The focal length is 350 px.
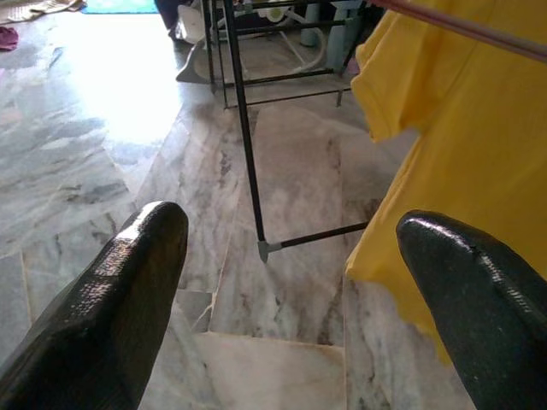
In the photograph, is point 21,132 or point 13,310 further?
point 21,132

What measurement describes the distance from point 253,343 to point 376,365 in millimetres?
270

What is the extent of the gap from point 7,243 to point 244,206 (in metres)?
0.64

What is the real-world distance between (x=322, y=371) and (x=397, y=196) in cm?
45.0

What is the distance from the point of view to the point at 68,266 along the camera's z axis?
0.89 m

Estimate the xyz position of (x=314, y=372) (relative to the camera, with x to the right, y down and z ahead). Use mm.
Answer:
(71, 352, 745)

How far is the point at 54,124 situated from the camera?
1.25 metres

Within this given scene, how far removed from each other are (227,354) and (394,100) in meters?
0.63

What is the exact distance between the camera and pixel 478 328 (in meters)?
0.07

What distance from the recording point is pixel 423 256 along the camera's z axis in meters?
0.09

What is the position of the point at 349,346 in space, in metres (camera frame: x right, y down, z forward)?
(0.151, 0.311, 0.782)

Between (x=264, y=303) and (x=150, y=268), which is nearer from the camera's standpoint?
(x=150, y=268)

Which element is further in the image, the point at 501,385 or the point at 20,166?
the point at 20,166

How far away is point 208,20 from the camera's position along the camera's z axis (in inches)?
43.12

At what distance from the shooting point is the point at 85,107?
1.32 metres

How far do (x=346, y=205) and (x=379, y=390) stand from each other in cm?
49.2

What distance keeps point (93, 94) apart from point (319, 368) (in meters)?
1.30

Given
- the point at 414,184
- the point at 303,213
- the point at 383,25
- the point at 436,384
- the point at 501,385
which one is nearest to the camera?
the point at 501,385

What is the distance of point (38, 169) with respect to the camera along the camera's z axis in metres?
1.10

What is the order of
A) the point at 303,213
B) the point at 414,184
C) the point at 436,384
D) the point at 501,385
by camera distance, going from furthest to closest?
the point at 303,213 → the point at 436,384 → the point at 414,184 → the point at 501,385

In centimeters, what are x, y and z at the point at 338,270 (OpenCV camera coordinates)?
(14.5, 16.3, 89.9)

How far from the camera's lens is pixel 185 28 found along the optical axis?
51.85 inches

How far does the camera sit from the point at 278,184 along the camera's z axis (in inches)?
42.55
